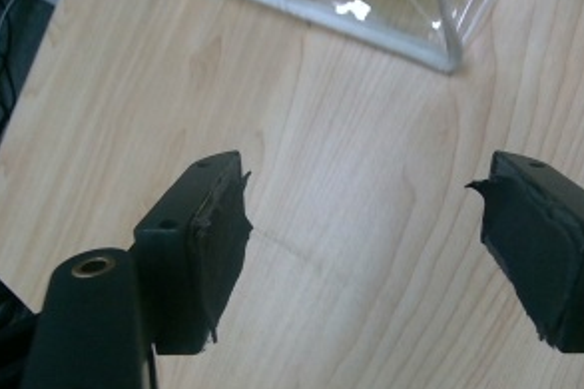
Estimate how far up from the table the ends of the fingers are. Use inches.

Approx. 4.9 in.

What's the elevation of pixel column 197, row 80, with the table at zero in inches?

Approx. 0.0 in.

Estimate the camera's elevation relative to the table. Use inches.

Approx. 9.1 in.

